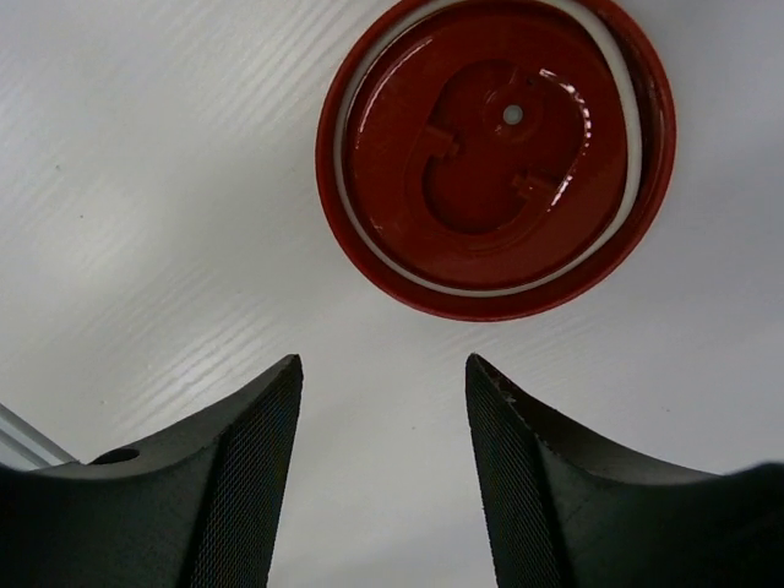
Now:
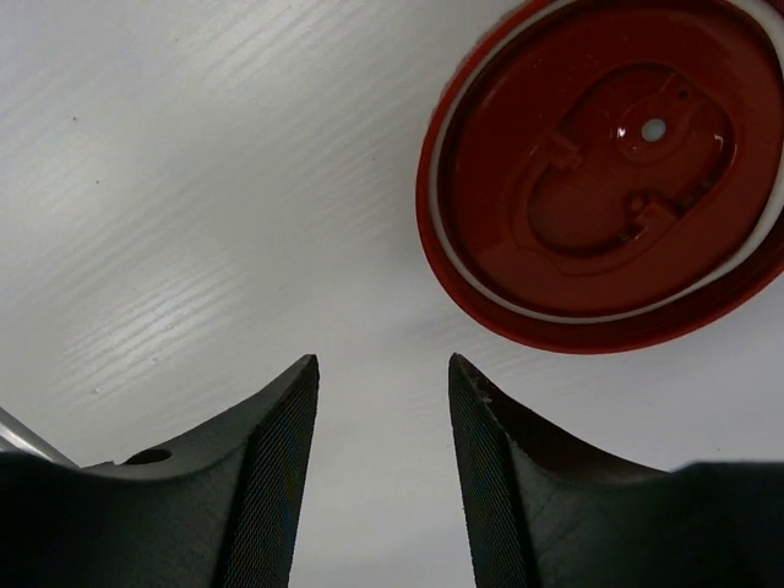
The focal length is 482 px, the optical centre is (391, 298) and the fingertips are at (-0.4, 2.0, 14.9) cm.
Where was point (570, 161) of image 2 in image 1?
[448, 150]
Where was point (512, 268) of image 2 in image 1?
[426, 253]
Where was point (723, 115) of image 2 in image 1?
[568, 95]
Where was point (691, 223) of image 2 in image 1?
[569, 192]
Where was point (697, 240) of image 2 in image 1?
[577, 207]
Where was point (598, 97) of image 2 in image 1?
[458, 93]
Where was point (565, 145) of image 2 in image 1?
[440, 136]
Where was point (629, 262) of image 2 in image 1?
[523, 234]
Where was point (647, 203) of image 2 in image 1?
[525, 179]
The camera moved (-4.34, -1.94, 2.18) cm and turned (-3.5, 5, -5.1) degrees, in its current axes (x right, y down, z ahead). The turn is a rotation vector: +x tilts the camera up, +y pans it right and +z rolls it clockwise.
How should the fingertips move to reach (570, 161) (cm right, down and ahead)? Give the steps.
Match in image 1: (448, 150)
Lens distortion: small
With the camera's turn undone = (448, 150) rotated by (3.5, -5, 5.1) degrees = (421, 122)
Shift in x = 421 - 570 = -149 px
Pixels from centre = 421 - 391 = 30 px
Depth = (focal length * move right - pixels from centre * move ahead) / shift = (482 * (-4.34) - 30 * 2.18) / (-149) = (-2091.88 - 65.4) / (-149) = -2157.28 / (-149) = 14.5 cm
Right of the camera = (x - centre x) * depth / focal length = (570 - 391) * 14.5 / 482 = 5.4 cm
Down from the camera = (y - centre y) * depth / focal length = (161 - 298) * 14.5 / 482 = -4.1 cm
Offset = (right, down, depth) - fingertips = (5.4, -4.1, 14.5) - (-0.4, 2.0, 14.9) = (5.8, -6.1, -0.4) cm
Would the fingertips close on that exact spot? no
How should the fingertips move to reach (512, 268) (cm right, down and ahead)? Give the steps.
Match in image 1: (426, 253)
Lens distortion: small
With the camera's turn undone = (426, 253) rotated by (3.5, -5, 5.1) degrees = (389, 225)
Shift in x = 389 - 512 = -123 px
Pixels from centre = 389 - 391 = -2 px
Depth = (focal length * move right - pixels from centre * move ahead) / shift = (482 * (-4.34) - (-2) * 2.18) / (-123) = (-2091.88 - (-4.36)) / (-123) = -2087.52 / (-123) = 17.0 cm
Right of the camera = (x - centre x) * depth / focal length = (512 - 391) * 17.0 / 482 = 4.3 cm
Down from the camera = (y - centre y) * depth / focal length = (268 - 298) * 17.0 / 482 = -1.1 cm
Offset = (right, down, depth) - fingertips = (4.3, -1.1, 17.0) - (-0.4, 2.0, 14.9) = (4.7, -3.1, 2.1) cm
Would the fingertips close on that exact spot? no
